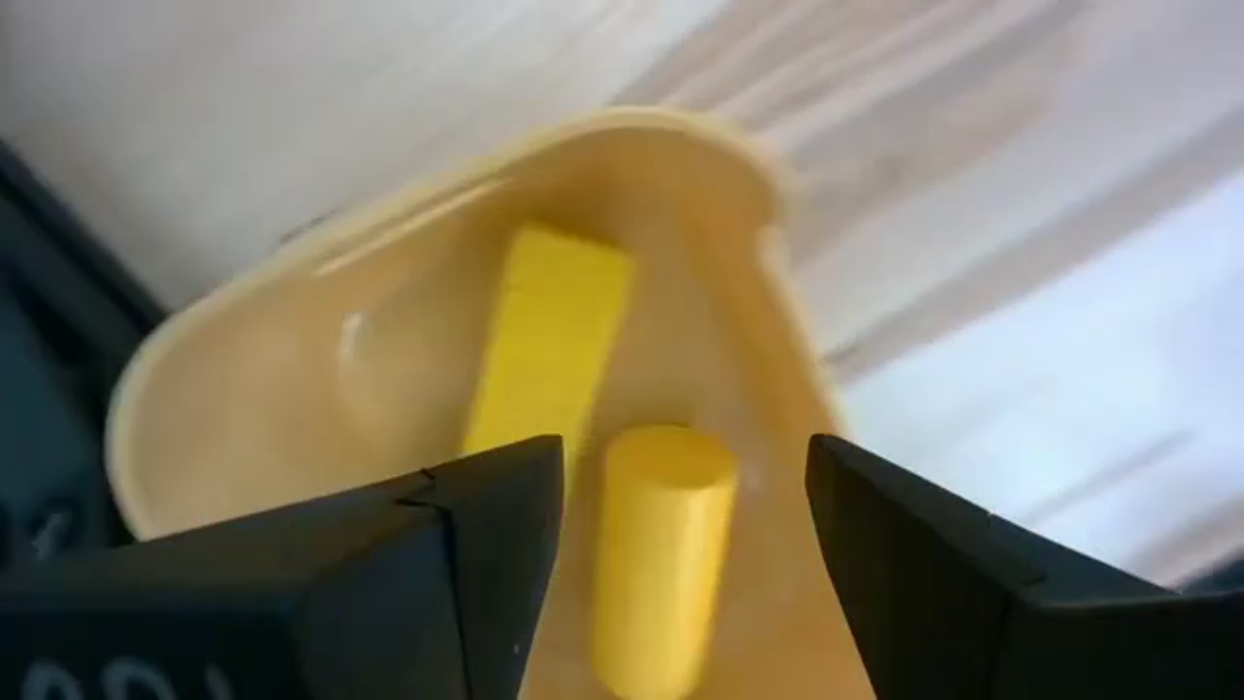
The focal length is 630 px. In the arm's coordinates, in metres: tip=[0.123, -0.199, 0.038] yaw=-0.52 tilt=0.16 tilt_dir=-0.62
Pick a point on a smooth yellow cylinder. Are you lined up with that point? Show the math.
Smooth yellow cylinder: pixel (657, 555)
Spot straight below the gripper: (636, 358)
Error right in the picture ≈ 0.000 m
Error up in the picture ≈ -0.034 m
Picture right, in the arm's axes = (cos(yaw), sin(yaw)) = (cos(-0.52), sin(-0.52)) = (0.868, -0.497)
Picture up, in the arm's axes = (-sin(yaw), cos(yaw)) = (0.497, 0.868)
Move = error right · picture right + error up · picture up = 0.000 · (0.868, -0.497) + (-0.034) · (0.497, 0.868) = (-0.017, -0.030) m
Goal = tip + move = (0.123, -0.199) + (-0.017, -0.030) = (0.106, -0.229) m
Length of the move = √((-0.017)² + (-0.030)²) = 0.034 m
Lined up (within 0.02 m)? 0.034 ≥ 0.02, so no
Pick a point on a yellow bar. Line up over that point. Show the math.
Yellow bar: pixel (545, 350)
Spot straight below the gripper: (636, 358)
Error right in the picture ≈ -0.023 m
Error up in the picture ≈ 0.010 m
Picture right, in the arm's axes = (cos(yaw), sin(yaw)) = (cos(-0.52), sin(-0.52)) = (0.868, -0.497)
Picture up, in the arm's axes = (-sin(yaw), cos(yaw)) = (0.497, 0.868)
Move = error right · picture right + error up · picture up = -0.023 · (0.868, -0.497) + 0.010 · (0.497, 0.868) = (-0.015, 0.020) m
Goal = tip + move = (0.123, -0.199) + (-0.015, 0.020) = (0.108, -0.179) m
Length of the move = √((-0.015)² + 0.020²) = 0.025 m
Lined up before the move (within 0.02 m)? 0.025 ≥ 0.02, so no
